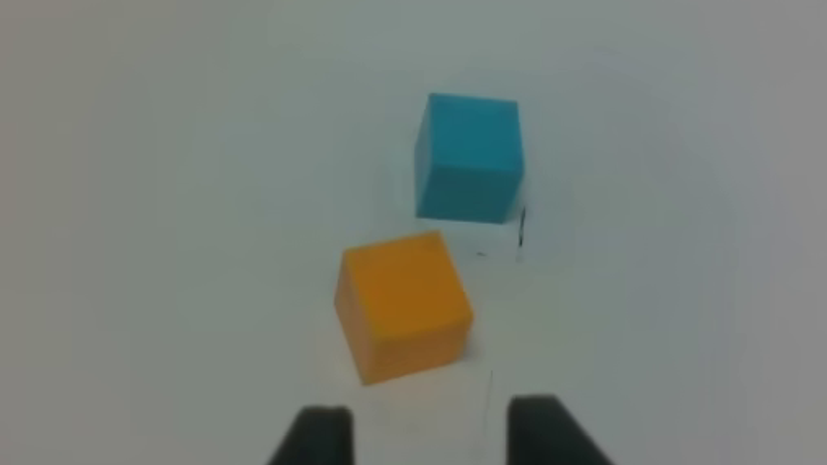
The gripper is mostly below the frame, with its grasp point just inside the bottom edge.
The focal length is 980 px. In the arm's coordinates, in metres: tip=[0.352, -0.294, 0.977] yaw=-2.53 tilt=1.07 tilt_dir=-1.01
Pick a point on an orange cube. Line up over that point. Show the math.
Orange cube: pixel (405, 304)
Where the gripper would land: below the picture
Gap right in the picture ~ 0.023 m
Gap up in the picture ~ 0.151 m
Picture right, in the arm's axes = (cos(yaw), sin(yaw)) = (cos(-2.53), sin(-2.53)) = (-0.819, -0.574)
Picture up, in the arm's axes = (-sin(yaw), cos(yaw)) = (0.574, -0.819)
Move = gap right * picture right + gap up * picture up = 0.023 * (-0.819, -0.574) + 0.151 * (0.574, -0.819) = (0.068, -0.137) m
Target = tip + move = (0.352, -0.294) + (0.068, -0.137) = (0.420, -0.431) m
Length of the move = sqrt(0.068**2 + (-0.137)**2) = 0.153 m
Lined up before the move (within 0.02 m)? 0.153 >= 0.02, so no
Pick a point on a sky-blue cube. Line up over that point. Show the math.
Sky-blue cube: pixel (470, 155)
Where the gripper would land: below the picture
Gap right in the picture ~ 0.051 m
Gap up in the picture ~ 0.227 m
Picture right, in the arm's axes = (cos(yaw), sin(yaw)) = (cos(-2.53), sin(-2.53)) = (-0.819, -0.574)
Picture up, in the arm's axes = (-sin(yaw), cos(yaw)) = (0.574, -0.819)
Move = gap right * picture right + gap up * picture up = 0.051 * (-0.819, -0.574) + 0.227 * (0.574, -0.819) = (0.089, -0.215) m
Target = tip + move = (0.352, -0.294) + (0.089, -0.215) = (0.441, -0.509) m
Length of the move = sqrt(0.089**2 + (-0.215)**2) = 0.233 m
Lined up before the move (within 0.02 m)? 0.233 >= 0.02, so no
